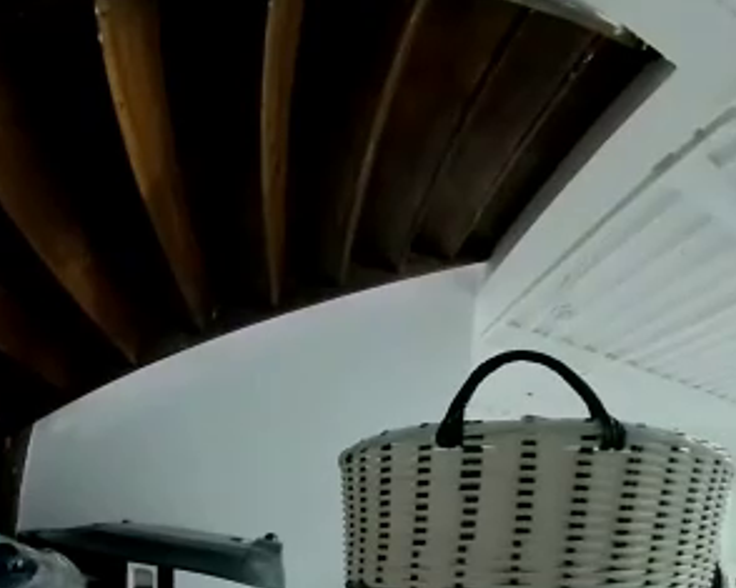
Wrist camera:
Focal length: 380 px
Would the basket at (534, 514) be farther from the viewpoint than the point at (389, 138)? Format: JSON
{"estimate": false}

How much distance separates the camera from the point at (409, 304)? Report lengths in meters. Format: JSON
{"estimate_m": 1.809}

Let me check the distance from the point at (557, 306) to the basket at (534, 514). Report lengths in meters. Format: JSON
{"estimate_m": 2.382}

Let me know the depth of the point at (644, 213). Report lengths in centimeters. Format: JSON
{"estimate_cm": 151.3}

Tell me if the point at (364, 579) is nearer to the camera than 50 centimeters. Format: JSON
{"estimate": true}

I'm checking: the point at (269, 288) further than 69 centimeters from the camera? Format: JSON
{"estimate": true}

